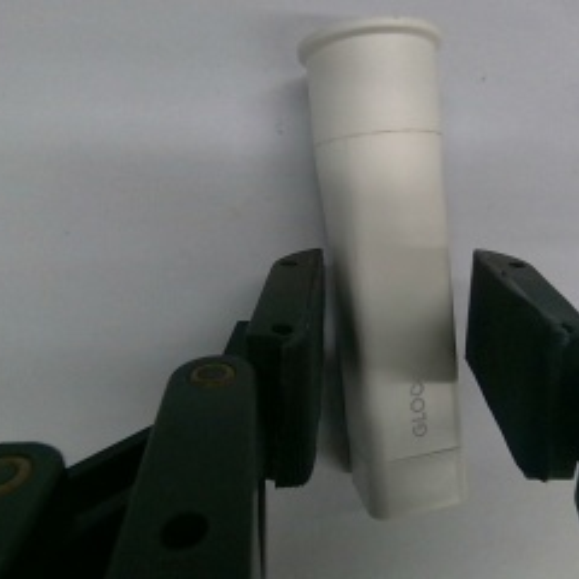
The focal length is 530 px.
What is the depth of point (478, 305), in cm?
9.3
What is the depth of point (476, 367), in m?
0.097
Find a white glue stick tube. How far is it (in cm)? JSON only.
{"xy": [367, 56], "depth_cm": 8.8}
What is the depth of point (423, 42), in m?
0.090
